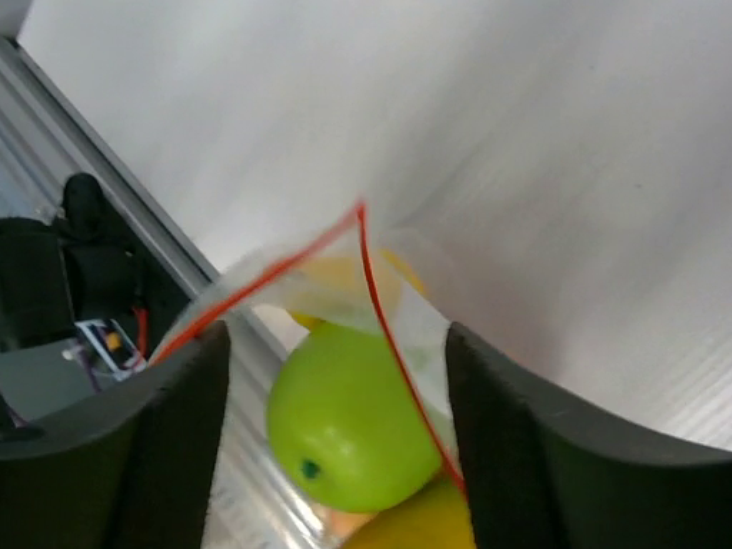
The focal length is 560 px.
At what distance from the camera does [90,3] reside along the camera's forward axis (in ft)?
1.536

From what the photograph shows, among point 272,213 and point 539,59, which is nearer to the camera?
point 539,59

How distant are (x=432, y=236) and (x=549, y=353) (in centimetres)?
9.8

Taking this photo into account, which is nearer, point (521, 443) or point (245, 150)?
point (521, 443)

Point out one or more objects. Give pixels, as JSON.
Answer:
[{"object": "zipper", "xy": [386, 325]}, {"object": "green round fruit", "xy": [353, 416]}]

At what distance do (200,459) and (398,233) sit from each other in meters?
0.255

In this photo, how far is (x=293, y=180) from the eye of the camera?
0.394 metres

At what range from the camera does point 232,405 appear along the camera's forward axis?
0.439 m

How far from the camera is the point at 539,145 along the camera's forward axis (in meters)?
0.320

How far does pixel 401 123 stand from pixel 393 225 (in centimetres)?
6.4

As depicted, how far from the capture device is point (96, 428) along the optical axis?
0.269ft

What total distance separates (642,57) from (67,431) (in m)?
0.315

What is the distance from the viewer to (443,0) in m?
0.336

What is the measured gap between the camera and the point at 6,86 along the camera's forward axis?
20.16 inches

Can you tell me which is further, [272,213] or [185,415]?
[272,213]

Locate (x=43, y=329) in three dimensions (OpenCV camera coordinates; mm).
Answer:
(-212, 36, 355)

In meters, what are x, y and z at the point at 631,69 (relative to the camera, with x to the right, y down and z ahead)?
(0.138, -0.107, 0.298)

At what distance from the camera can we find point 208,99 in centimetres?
41.9
